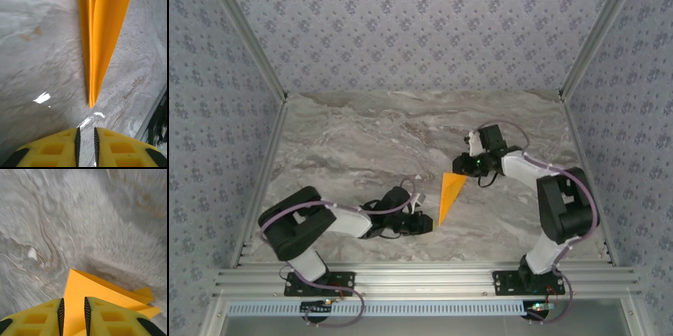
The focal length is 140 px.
is the gripper right of the folded paper plane located at <100, 287>
(Y/N)
N
How far ahead along the tool axis is the folded paper plane located at <100, 287> from the TCP in centimetres?
2.9
